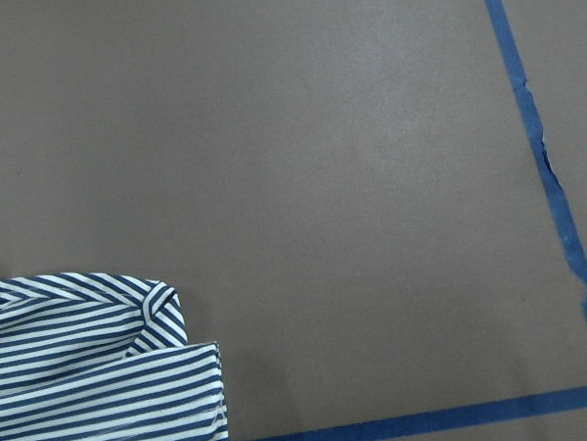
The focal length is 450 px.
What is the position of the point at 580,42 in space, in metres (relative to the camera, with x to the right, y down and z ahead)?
(0.178, -0.110, 0.275)

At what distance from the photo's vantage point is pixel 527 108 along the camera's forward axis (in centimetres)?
26.9

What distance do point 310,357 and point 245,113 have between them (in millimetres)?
157

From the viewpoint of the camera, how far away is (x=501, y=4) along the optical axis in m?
0.288

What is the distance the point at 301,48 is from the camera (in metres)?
0.299

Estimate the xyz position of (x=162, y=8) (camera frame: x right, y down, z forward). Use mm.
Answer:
(-93, -151, 322)

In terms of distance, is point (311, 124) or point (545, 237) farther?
point (311, 124)

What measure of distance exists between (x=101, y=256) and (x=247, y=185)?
100mm

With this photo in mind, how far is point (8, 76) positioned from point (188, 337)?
23.0cm

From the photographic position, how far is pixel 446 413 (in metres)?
0.235

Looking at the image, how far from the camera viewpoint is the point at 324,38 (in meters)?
0.299

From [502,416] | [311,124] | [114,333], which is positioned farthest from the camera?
[311,124]

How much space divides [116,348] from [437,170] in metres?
0.214

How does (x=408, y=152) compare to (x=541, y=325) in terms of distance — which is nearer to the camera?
(x=541, y=325)

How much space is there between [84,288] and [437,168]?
22.2 centimetres

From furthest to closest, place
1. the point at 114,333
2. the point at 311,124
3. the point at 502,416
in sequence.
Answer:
the point at 311,124, the point at 114,333, the point at 502,416

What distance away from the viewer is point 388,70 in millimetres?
287

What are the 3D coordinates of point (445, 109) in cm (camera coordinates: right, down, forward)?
(9.4, -6.8, 27.6)

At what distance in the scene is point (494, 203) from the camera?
25.8 cm

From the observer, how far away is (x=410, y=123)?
0.277 m

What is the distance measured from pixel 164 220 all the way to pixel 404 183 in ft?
0.488

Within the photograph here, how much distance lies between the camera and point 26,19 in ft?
1.098

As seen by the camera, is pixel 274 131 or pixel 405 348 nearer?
pixel 405 348
